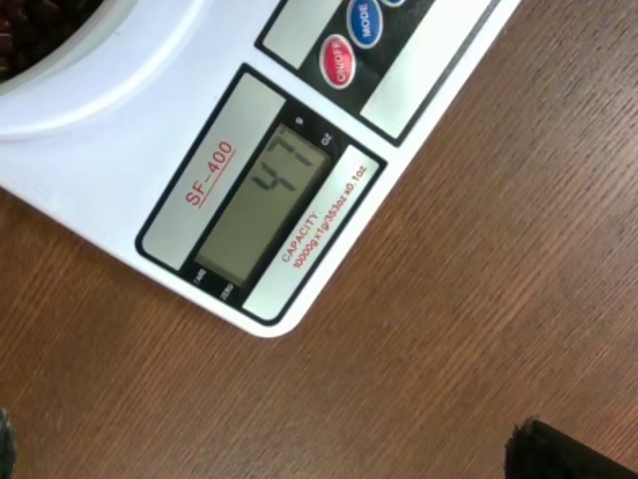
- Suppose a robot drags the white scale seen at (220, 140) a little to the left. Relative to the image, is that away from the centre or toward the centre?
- away from the centre
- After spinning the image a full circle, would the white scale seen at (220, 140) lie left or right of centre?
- left
